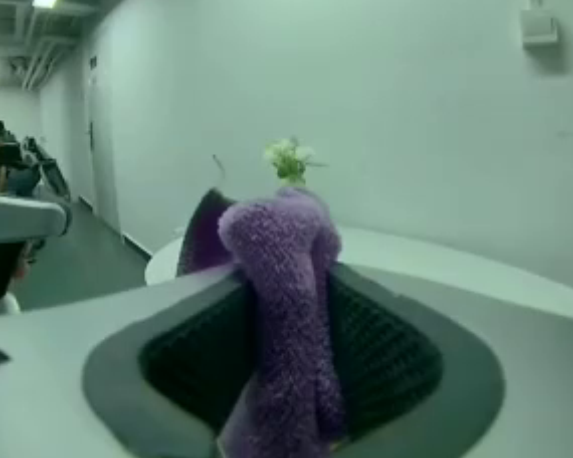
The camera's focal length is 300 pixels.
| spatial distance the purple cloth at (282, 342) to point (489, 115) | 831 mm |
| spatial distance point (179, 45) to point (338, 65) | 1101 mm |
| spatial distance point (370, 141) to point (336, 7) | 477 mm |
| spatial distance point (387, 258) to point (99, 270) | 2340 mm |
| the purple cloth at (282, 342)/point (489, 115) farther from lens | point (489, 115) |
